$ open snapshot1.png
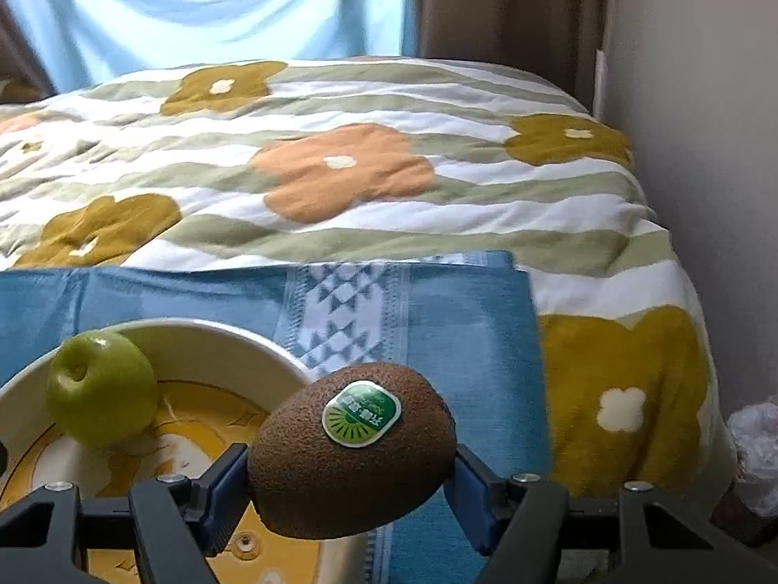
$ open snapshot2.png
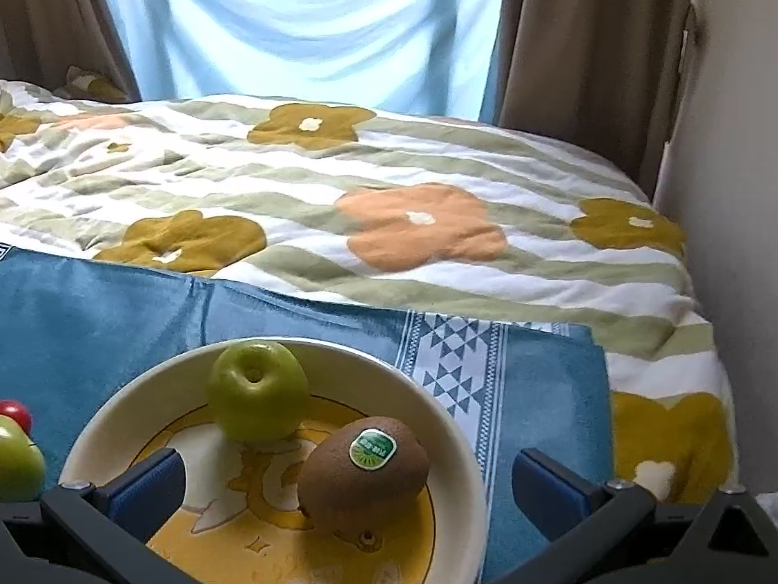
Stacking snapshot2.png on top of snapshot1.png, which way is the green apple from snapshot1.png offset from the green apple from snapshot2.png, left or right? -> Left
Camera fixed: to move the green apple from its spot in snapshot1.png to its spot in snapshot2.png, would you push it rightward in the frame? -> Yes
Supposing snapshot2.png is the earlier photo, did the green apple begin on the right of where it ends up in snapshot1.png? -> Yes
